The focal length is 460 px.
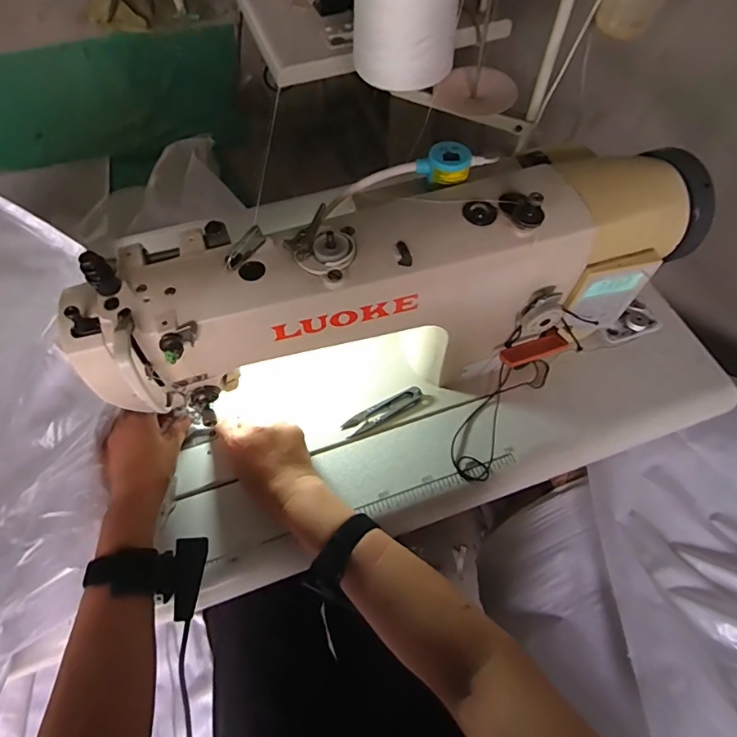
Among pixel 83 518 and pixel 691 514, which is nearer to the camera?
pixel 83 518

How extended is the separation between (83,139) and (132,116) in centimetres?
24.5

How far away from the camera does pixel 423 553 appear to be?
1.222m

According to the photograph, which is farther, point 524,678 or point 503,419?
point 503,419

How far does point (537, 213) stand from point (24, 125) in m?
2.556

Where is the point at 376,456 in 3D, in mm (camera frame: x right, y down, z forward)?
(9, 101, 531)

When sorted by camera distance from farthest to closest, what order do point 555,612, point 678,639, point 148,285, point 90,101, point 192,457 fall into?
point 90,101 → point 555,612 → point 678,639 → point 192,457 → point 148,285

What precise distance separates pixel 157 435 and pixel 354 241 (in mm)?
285

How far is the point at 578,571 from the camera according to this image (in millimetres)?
671

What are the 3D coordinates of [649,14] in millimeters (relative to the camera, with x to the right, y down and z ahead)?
(338, -425, 556)

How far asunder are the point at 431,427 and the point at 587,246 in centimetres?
25.3

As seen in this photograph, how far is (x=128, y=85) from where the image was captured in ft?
7.540

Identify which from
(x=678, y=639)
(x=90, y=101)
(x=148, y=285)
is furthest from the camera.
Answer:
(x=90, y=101)

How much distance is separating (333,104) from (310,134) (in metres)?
0.160

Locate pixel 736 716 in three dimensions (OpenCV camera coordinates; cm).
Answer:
(44.9, 42.5, 56.5)

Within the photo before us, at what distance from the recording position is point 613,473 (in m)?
0.705

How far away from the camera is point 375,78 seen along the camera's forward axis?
715 millimetres

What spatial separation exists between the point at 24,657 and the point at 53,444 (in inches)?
8.04

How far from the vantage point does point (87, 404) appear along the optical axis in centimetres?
51.4

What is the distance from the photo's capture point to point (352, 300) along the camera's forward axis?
38.1 cm

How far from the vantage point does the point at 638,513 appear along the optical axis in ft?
2.210

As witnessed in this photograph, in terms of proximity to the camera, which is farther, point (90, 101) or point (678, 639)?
point (90, 101)

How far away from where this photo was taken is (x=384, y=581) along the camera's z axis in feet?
1.306
